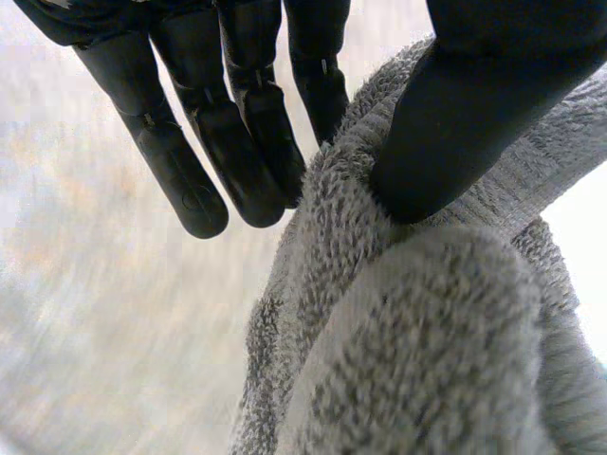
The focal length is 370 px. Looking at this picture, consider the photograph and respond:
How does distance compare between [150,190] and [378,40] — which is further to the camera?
[378,40]

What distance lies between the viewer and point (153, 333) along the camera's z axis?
0.513 meters

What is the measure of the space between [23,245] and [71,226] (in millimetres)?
62

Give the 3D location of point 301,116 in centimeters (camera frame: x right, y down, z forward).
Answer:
(-0.5, -18.4, 59.7)

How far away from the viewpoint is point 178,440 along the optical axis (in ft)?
1.670

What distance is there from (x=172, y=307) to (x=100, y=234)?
14.0 centimetres

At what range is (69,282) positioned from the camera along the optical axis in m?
0.494

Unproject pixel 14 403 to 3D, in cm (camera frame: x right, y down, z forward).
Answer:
(-36.6, 21.8, 46.7)

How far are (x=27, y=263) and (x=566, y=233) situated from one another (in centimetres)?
68.9

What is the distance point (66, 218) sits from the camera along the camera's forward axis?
499 mm

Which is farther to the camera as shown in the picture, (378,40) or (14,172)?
(378,40)

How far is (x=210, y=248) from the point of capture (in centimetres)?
54.2

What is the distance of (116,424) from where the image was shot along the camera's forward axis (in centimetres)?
49.2

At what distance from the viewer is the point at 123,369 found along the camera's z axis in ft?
1.640

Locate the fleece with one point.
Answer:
[409,351]

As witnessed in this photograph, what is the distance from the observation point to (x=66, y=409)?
0.480m

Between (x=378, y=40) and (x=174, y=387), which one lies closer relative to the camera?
(x=174, y=387)

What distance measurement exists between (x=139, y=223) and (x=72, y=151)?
133mm
